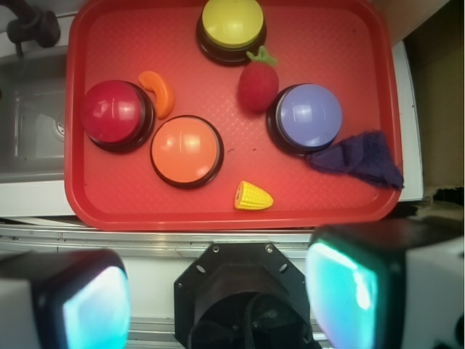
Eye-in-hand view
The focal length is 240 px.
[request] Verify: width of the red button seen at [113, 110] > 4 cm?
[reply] Yes.
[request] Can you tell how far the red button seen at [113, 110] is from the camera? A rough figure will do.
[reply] It's roughly 26 cm from the lens.
